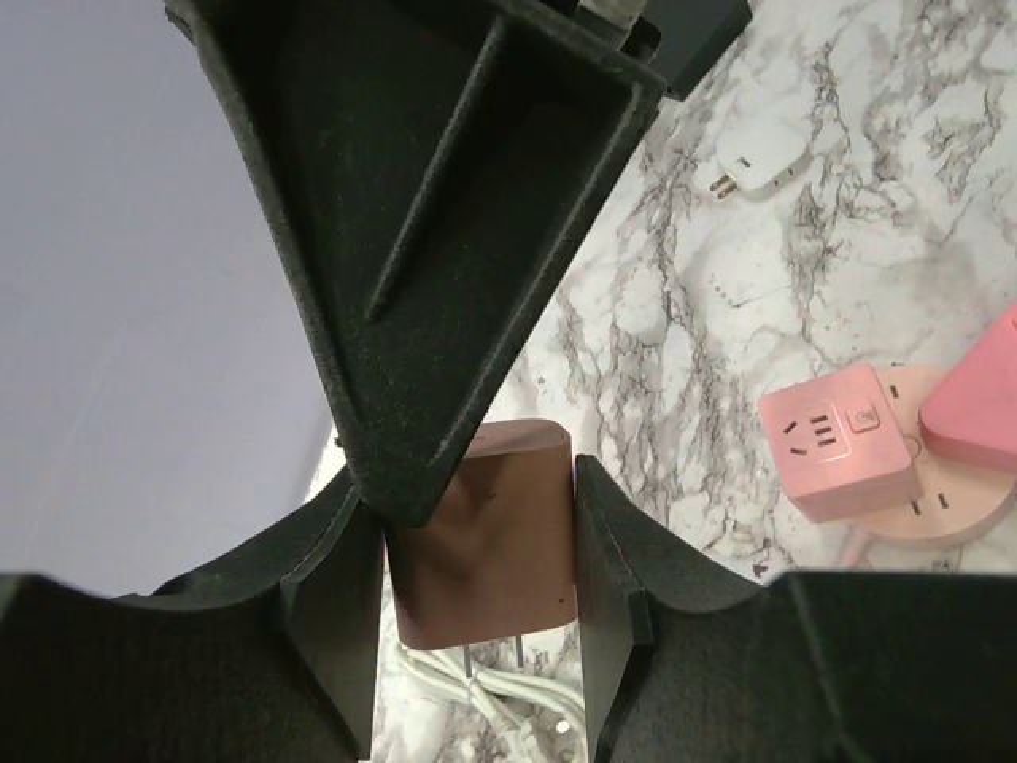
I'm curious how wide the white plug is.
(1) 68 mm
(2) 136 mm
1
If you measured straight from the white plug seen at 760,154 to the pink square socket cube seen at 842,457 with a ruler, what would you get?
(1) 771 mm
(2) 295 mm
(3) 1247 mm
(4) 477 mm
2
